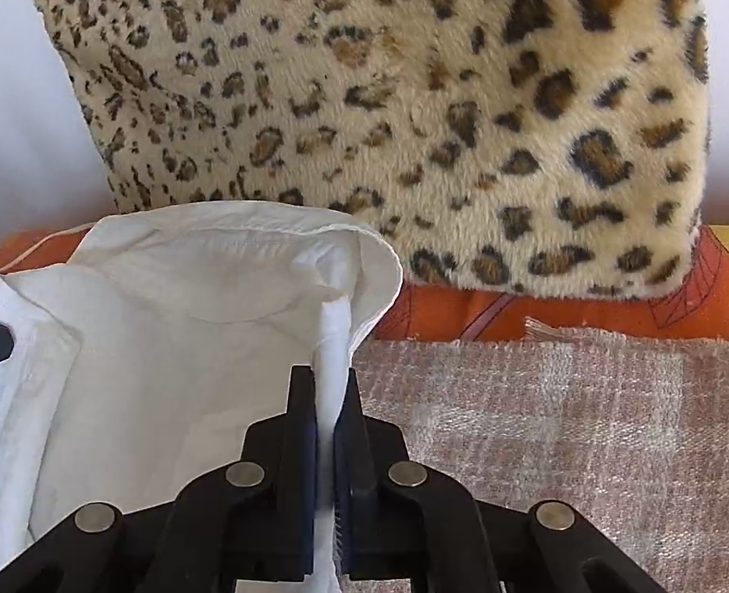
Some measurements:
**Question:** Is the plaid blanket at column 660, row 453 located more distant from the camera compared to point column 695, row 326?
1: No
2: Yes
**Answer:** 1

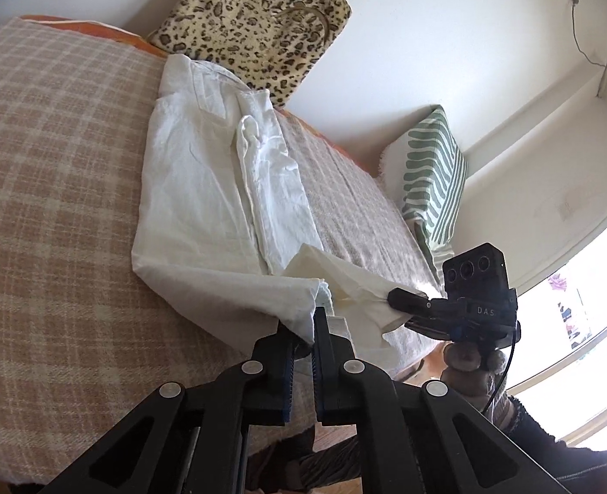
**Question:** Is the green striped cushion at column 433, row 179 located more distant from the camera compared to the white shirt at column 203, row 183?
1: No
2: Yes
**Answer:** 2

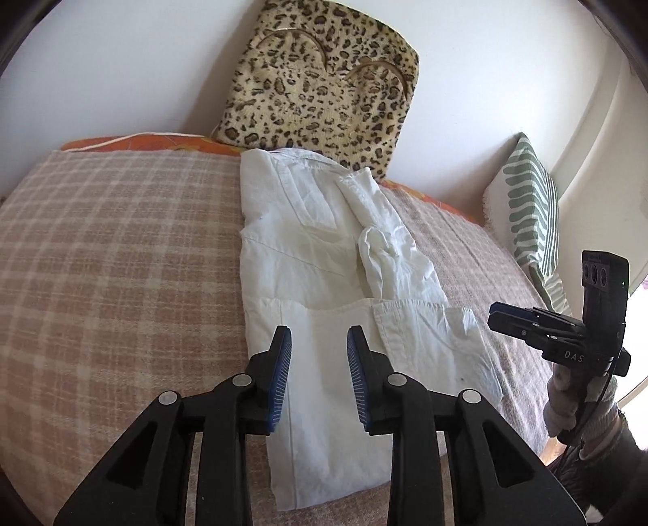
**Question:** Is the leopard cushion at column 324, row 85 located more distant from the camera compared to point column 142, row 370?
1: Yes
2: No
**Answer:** 1

